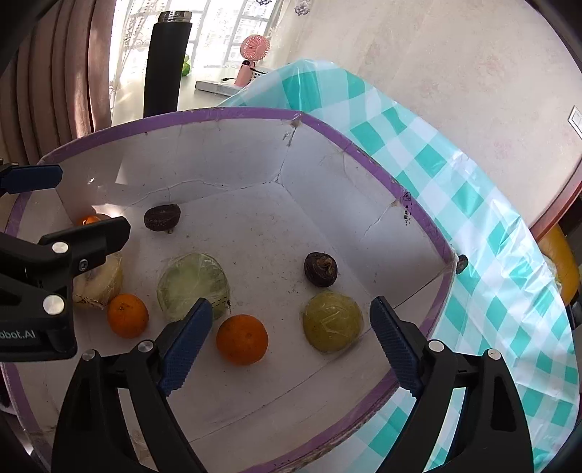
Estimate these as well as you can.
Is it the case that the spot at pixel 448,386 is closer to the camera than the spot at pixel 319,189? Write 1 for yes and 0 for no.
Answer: 1
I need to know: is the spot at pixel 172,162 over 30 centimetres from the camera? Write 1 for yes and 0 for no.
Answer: 0
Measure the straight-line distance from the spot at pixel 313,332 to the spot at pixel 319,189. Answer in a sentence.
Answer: In the real scene, the spot at pixel 313,332 and the spot at pixel 319,189 are separated by 17.1 centimetres, point to point.
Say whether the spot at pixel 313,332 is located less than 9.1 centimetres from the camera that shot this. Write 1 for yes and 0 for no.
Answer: 0
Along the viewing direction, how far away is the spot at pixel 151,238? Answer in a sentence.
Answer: From the lens, the spot at pixel 151,238 is about 21.2 centimetres away.
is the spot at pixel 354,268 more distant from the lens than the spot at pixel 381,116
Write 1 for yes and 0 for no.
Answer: 0
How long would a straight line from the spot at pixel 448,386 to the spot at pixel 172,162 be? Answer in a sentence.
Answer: A string stretched from the spot at pixel 448,386 to the spot at pixel 172,162 would measure 27.4 centimetres.
